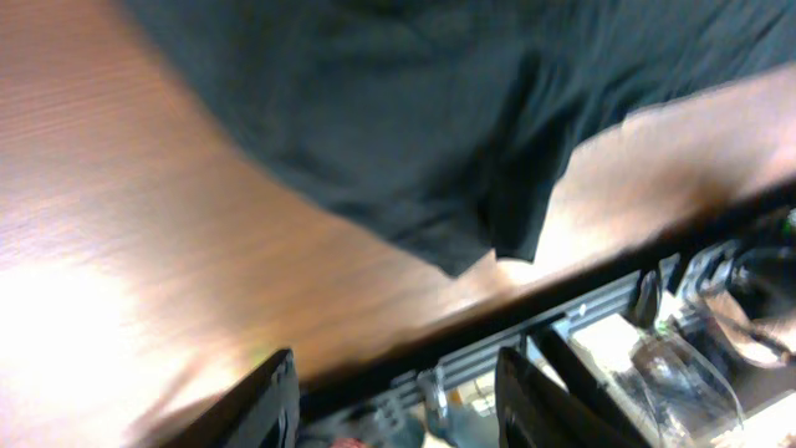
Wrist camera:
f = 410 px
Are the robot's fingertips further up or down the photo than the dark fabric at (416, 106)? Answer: down
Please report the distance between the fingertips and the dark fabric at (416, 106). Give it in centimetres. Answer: ~16.0 cm
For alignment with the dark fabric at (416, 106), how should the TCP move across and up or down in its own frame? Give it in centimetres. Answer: right: 1.0 cm; up: 3.3 cm
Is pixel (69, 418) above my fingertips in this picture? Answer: no
